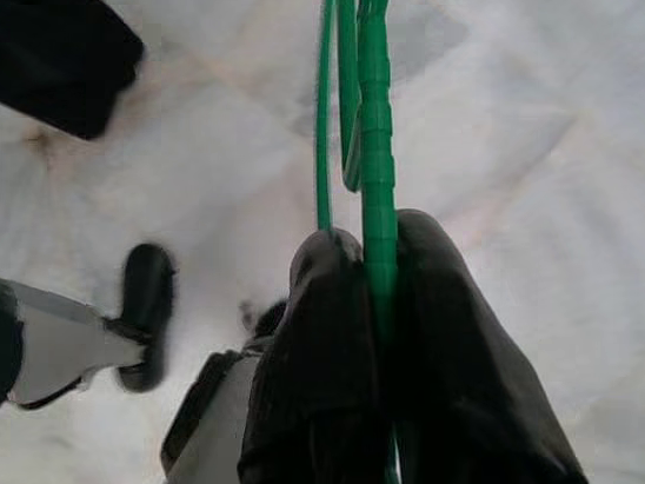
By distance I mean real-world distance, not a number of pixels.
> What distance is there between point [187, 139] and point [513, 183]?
0.42 m
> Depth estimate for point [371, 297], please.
0.07 m
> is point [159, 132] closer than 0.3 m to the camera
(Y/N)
N
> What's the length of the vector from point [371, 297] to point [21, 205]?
0.69 m
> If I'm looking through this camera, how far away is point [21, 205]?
0.62 m
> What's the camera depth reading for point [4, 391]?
0.33 m
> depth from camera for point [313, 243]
0.09 m
